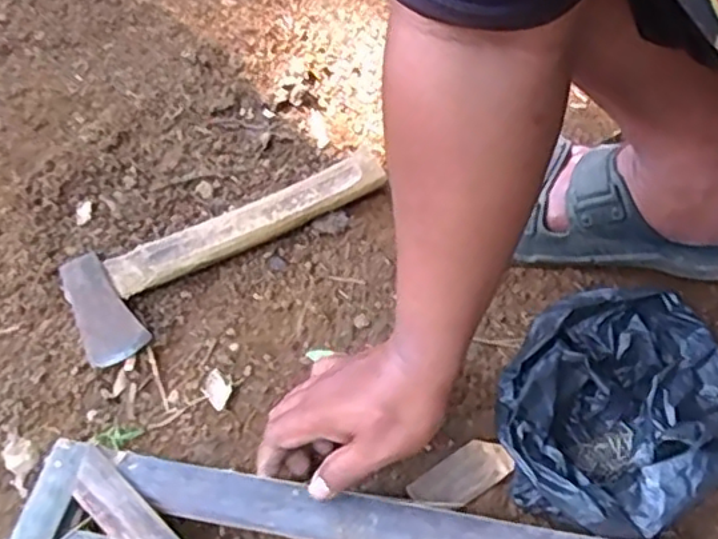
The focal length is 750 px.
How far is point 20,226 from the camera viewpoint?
0.637 meters

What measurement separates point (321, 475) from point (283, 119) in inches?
13.00

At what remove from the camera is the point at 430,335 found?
1.508 ft

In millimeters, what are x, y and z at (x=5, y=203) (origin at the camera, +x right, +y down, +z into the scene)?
(-288, -54, 646)

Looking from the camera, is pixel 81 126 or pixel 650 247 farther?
pixel 81 126

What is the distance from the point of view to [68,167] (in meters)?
0.638

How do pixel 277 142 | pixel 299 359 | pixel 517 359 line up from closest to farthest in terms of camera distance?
pixel 517 359 < pixel 299 359 < pixel 277 142

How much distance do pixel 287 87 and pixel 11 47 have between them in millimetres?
244

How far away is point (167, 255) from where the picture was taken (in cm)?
61.2

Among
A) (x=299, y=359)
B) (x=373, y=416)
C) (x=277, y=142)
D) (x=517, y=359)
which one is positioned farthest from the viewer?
(x=277, y=142)

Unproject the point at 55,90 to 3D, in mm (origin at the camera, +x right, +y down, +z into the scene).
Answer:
(-260, -155, 675)

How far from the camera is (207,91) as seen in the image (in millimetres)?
680

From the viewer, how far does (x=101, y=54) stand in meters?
0.693

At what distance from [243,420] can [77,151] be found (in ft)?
0.875

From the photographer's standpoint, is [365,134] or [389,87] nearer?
[389,87]

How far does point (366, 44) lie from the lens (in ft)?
2.386

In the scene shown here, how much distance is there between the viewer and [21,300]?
0.621 meters

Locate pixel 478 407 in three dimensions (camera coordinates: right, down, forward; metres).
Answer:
(0.095, 0.108, 0.579)

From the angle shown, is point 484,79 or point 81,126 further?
point 81,126

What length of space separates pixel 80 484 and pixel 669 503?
1.311ft

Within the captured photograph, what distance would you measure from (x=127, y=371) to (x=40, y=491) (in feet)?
0.331

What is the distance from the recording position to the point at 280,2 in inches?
28.98

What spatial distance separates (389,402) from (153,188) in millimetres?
299
